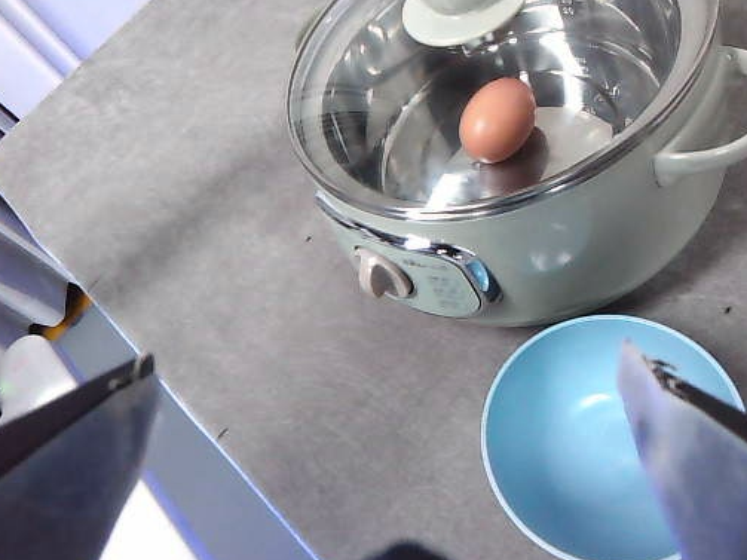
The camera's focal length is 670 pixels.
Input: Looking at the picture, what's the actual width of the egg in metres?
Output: 0.053 m.
